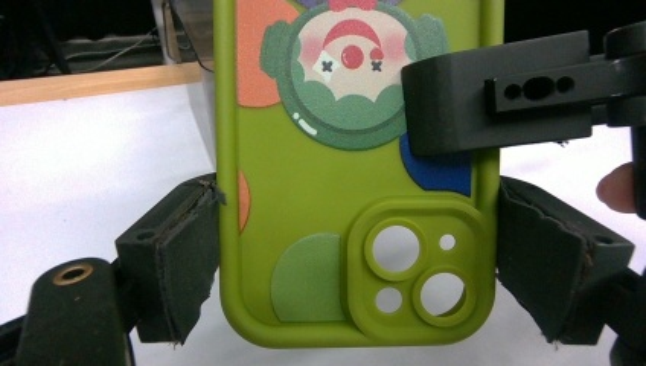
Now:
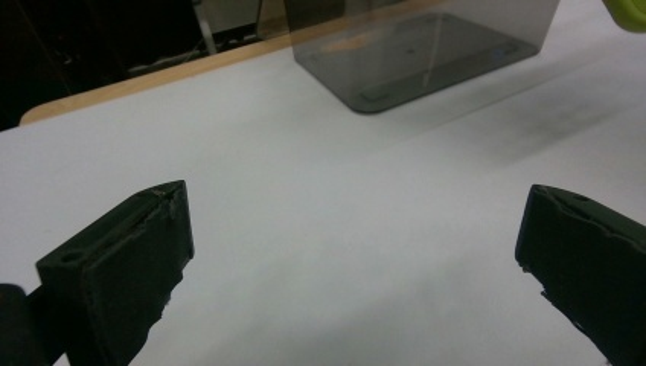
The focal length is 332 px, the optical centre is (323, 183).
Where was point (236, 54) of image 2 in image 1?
[139, 74]
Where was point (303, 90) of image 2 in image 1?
[182, 145]
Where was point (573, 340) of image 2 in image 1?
out of view
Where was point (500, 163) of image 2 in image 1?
hidden
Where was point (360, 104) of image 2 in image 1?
hidden
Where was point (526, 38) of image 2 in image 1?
hidden
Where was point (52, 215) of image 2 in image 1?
out of view
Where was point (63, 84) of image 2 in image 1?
out of view
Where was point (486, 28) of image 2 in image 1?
hidden
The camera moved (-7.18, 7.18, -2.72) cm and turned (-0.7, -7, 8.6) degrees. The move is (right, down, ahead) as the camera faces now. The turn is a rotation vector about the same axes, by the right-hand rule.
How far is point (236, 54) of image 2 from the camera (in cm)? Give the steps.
Same point in image 1: (139, 74)
Lens distortion: small
Without the rotation = (139, 74) rotated by (0.7, 7, -8.6) degrees = (175, 100)
Parallax in x = 175 − 236 = -61 px
Pixels from centre = 175 − 323 = -148 px
Depth = (focal length × move right − pixels from centre × move ahead) ÷ parallax = (332 × (-7.18) − (-148) × (-2.72)) ÷ (-61) = (-2383.76 − 402.56) ÷ (-61) = -2786.32 ÷ (-61) = 45.7 cm
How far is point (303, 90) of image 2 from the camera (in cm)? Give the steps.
Same point in image 1: (182, 145)
Lens distortion: small
Without the rotation = (182, 145) rotated by (0.7, 7, -8.6) degrees = (223, 160)
Parallax in x = 223 − 303 = -80 px
Pixels from centre = 223 − 323 = -100 px
Depth = (focal length × move right − pixels from centre × move ahead) ÷ parallax = (332 × (-7.18) − (-100) × (-2.72)) ÷ (-80) = (-2383.76 − 272) ÷ (-80) = -2655.76 ÷ (-80) = 33.2 cm
